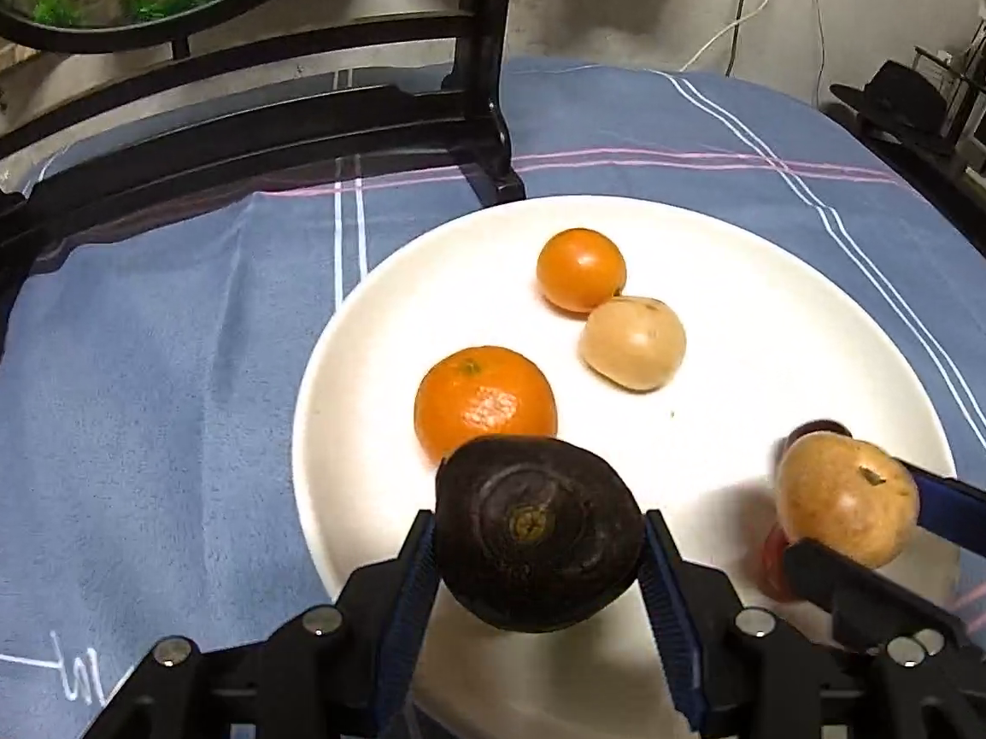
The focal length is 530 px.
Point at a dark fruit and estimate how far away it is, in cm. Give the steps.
Location: (538, 525)
Edge pixels: (436, 533), (643, 533)
Size in pixels = 643 - 436 = 207 px
Real size ≈ 4.5 cm
Distance from the camera = focal length · real size / size in pixels = 530 · 4.5 / 207 = 11.5 cm
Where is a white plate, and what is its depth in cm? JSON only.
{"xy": [577, 706], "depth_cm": 12.9}
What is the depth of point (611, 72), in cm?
43.0
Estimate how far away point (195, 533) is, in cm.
15.1
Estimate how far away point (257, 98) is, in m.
0.359
